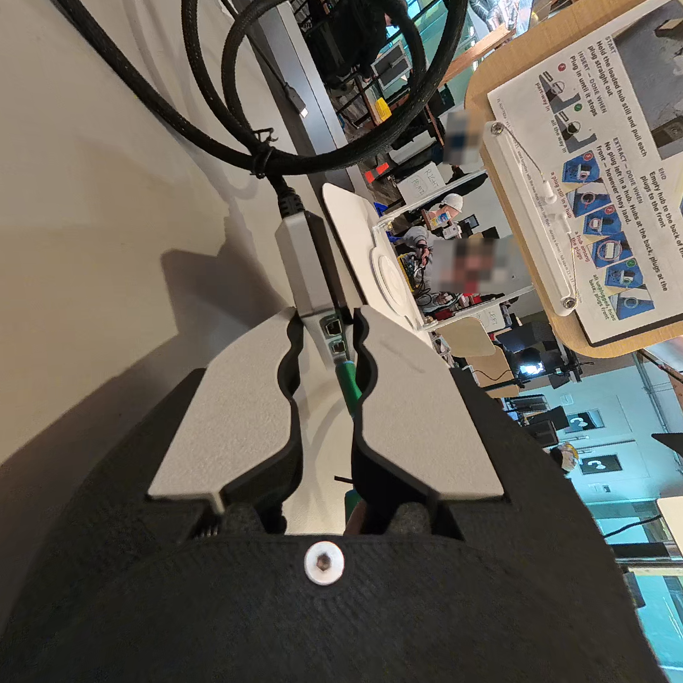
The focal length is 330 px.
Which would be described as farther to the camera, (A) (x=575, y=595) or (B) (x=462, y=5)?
(B) (x=462, y=5)

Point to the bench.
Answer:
[42,151]

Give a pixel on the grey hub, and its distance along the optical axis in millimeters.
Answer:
(304, 266), 112 millimeters

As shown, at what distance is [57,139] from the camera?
0.117 meters

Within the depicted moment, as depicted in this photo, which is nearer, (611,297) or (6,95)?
(6,95)

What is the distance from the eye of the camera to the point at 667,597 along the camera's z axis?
4.831 metres

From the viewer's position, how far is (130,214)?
13.4 centimetres

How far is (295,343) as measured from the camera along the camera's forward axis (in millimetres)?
123

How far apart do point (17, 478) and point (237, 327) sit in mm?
97

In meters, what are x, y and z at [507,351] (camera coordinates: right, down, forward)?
(1.735, 0.090, 3.561)

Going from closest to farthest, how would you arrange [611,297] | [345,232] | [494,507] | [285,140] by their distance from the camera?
[494,507], [285,140], [345,232], [611,297]

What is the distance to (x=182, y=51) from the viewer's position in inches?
7.93

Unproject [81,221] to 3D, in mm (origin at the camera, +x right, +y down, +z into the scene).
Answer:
(-94, -44, 116)

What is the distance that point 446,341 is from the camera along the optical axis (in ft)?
5.890

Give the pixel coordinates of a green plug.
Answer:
(348,383)

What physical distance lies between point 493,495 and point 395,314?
1.041ft

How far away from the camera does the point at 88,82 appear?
5.35 inches

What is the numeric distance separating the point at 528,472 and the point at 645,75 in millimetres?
437

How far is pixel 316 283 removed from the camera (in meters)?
0.111
